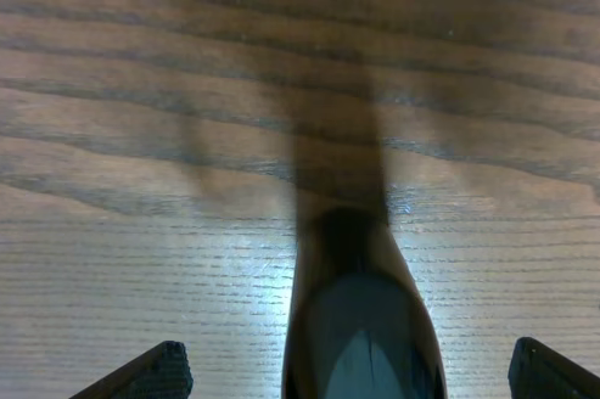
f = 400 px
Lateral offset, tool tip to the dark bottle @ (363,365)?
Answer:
right: 0.5 centimetres
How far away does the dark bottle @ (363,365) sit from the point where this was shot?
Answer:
around 7.0 centimetres
